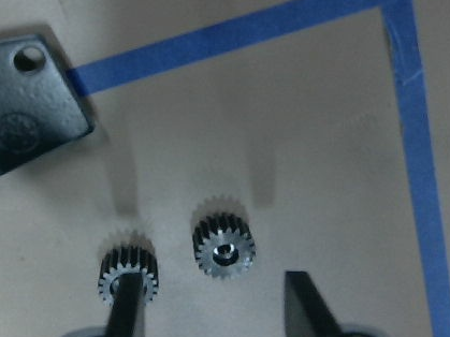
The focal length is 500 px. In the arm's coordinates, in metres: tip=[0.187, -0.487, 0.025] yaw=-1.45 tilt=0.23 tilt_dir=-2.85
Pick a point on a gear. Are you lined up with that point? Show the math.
Gear: pixel (222, 240)
Spot straight below the gripper: (206, 260)
Error right in the image: about 0.005 m
Error up in the image: about 0.008 m
Image right, in the arm's axes = (cos(yaw), sin(yaw)) = (cos(-1.45), sin(-1.45)) = (0.121, -0.993)
Image up, in the arm's axes = (-sin(yaw), cos(yaw)) = (0.993, 0.121)
Move = error right * image right + error up * image up = 0.005 * (0.121, -0.993) + 0.008 * (0.993, 0.121) = (0.009, -0.004) m
Goal = tip + move = (0.187, -0.487) + (0.009, -0.004) = (0.196, -0.491) m
Distance to move = sqrt(0.009^2 + (-0.004)^2) = 0.010 m
Lined up (within 0.02 m)? 0.010 < 0.02, so yes
